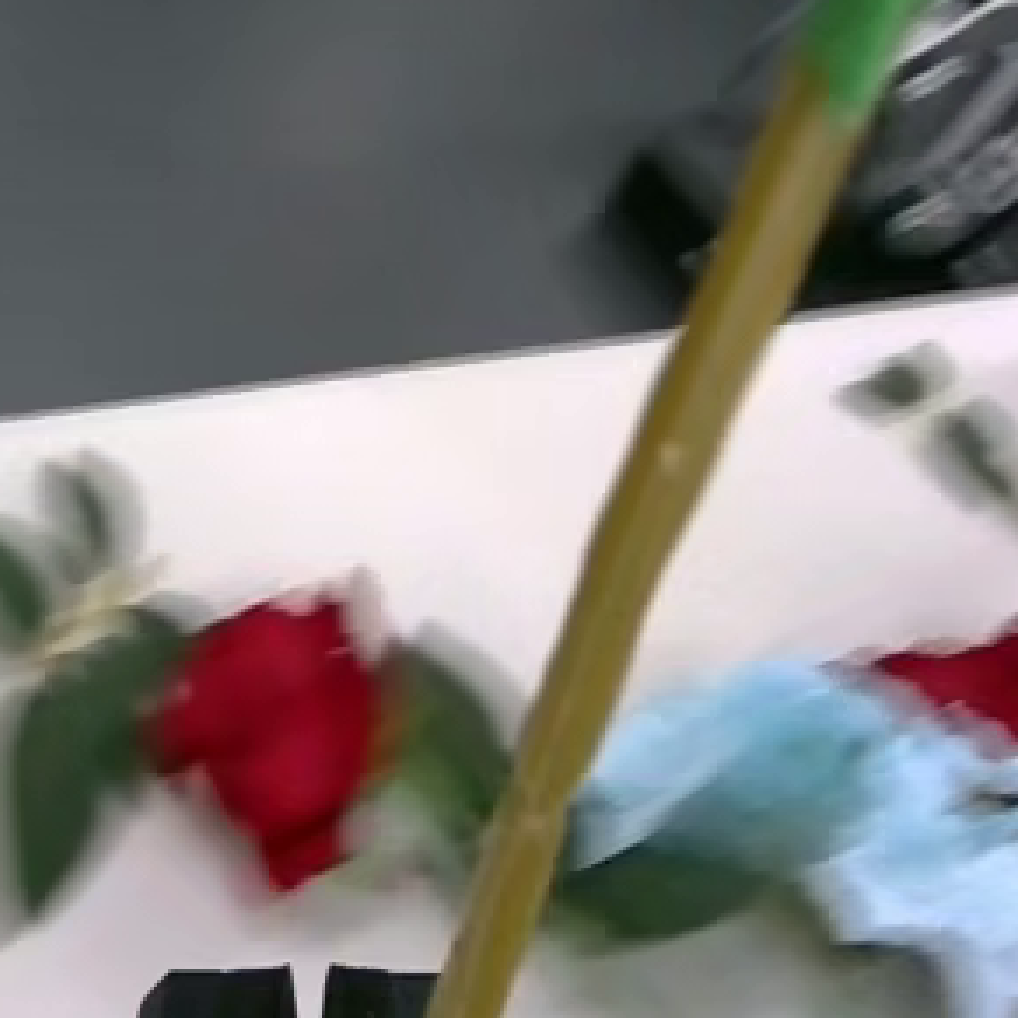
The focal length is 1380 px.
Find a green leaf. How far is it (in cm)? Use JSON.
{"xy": [641, 890], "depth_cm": 42.6}
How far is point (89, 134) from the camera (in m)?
2.21
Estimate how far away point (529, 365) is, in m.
0.71
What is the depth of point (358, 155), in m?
2.52
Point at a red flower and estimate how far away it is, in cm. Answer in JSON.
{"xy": [288, 725], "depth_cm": 39.2}
